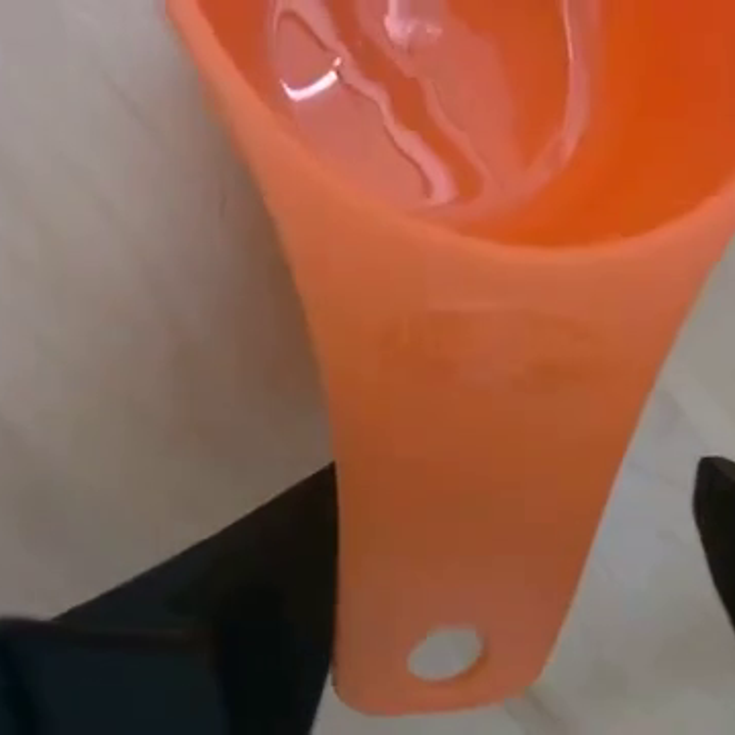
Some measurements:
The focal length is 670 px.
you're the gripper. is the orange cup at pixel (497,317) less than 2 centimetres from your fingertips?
No

